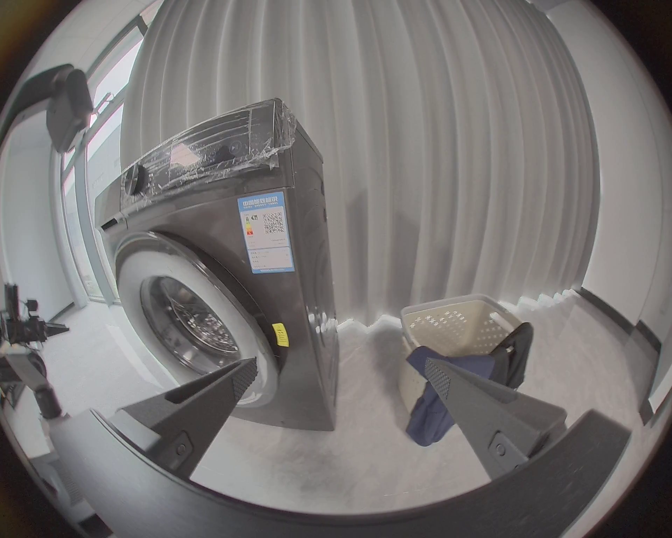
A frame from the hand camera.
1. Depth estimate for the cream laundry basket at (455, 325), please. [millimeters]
Approximately 615 mm.
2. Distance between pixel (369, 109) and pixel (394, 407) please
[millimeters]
Approximately 1138 mm.
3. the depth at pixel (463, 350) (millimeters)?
Approximately 661 mm.
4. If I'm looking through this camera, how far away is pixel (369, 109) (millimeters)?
Approximately 568 mm.
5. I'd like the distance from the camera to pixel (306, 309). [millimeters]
Approximately 288 mm.
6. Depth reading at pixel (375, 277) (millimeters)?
Approximately 872 mm.
